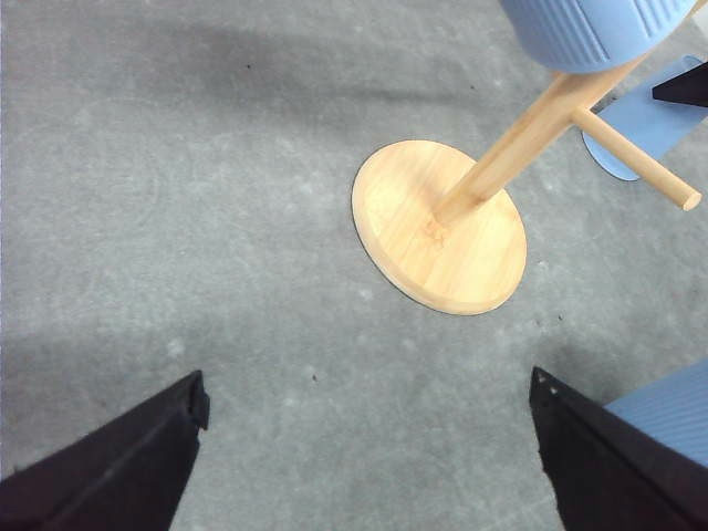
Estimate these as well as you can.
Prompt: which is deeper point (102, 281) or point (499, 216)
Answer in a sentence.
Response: Point (499, 216) is farther.

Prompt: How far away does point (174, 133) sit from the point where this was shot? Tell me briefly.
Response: Maybe 336 millimetres.

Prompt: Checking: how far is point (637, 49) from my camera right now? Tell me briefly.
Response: 219 millimetres or so.

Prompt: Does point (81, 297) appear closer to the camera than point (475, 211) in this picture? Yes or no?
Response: Yes

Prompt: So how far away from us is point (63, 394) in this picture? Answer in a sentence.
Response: The depth is 244 millimetres.

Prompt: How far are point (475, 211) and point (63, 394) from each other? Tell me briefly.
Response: Best guess: 275 millimetres.

